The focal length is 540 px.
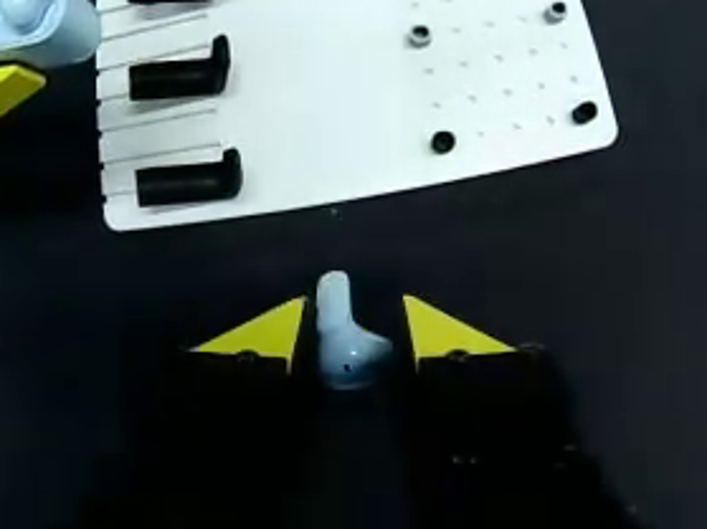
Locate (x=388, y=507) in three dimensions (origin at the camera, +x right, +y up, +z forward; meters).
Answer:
(0.019, -0.145, 0.291)

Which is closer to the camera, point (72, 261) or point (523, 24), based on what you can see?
point (523, 24)

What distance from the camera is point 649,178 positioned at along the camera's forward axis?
26.7 centimetres

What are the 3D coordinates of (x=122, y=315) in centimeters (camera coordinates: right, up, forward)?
(-13.4, -3.6, 29.8)

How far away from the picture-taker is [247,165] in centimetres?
28.3

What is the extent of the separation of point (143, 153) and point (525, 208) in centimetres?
21.5

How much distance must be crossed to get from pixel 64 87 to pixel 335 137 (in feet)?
0.594

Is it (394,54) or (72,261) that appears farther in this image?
(72,261)

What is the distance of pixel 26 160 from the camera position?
0.299 meters

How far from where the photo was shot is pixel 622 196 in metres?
0.269

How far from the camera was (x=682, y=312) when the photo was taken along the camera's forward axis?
27.0cm

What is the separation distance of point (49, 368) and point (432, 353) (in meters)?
0.301

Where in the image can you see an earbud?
(345,337)

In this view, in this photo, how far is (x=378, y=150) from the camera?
0.277 m

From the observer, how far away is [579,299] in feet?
0.902

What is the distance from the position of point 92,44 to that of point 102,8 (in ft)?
0.580

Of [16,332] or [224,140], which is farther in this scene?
[16,332]

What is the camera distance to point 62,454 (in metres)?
0.307
